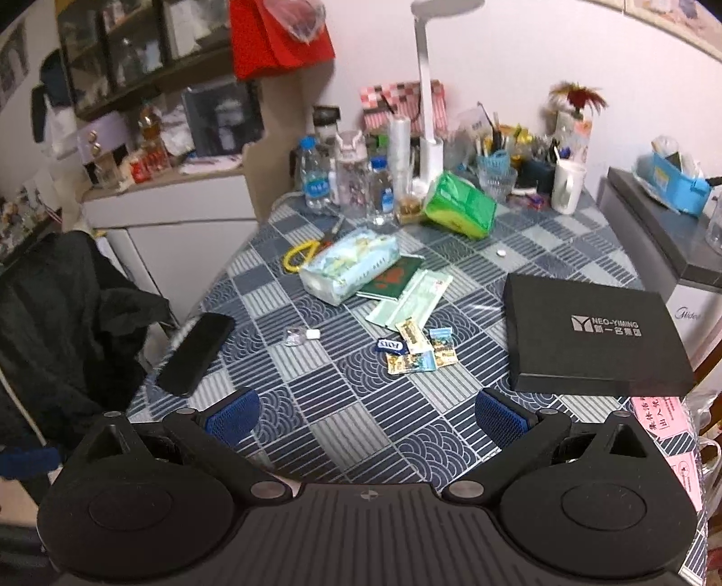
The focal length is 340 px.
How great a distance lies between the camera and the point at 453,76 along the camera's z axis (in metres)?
0.815

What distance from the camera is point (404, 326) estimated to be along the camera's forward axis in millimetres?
487

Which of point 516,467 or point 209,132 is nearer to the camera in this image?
point 516,467

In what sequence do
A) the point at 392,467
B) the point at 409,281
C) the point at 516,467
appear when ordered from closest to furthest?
the point at 516,467, the point at 392,467, the point at 409,281

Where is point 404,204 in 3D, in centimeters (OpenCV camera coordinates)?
(7.6, -22.6, 69.4)

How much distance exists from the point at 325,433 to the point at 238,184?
2.328 feet

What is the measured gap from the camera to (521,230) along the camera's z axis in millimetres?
670

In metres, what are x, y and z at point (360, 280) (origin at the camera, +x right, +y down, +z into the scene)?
(-0.013, -0.047, 0.528)

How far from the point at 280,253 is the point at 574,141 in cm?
83.9

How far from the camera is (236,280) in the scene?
61.8cm

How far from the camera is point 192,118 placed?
0.800m

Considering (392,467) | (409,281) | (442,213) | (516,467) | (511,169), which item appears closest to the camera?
(516,467)

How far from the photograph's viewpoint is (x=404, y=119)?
631 millimetres

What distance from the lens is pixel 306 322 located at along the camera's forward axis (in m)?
0.523

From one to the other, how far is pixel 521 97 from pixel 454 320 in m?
0.801

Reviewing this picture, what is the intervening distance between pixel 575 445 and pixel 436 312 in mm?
445

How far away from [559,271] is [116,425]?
2.185 ft

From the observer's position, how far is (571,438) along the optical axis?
76 millimetres

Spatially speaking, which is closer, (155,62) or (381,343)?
(381,343)

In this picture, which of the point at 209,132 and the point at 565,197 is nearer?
the point at 565,197

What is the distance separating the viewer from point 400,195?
2.312 feet

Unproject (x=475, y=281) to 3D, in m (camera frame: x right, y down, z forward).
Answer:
(0.184, -0.051, 0.563)

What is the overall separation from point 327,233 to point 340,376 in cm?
34.5
